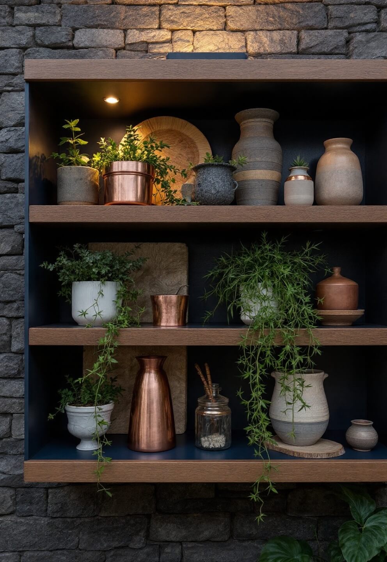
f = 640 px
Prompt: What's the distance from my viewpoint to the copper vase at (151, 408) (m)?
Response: 1.89 meters

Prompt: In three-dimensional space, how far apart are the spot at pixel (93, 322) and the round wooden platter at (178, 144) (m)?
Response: 0.65 meters

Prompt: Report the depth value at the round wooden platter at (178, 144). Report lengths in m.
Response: 2.09 meters

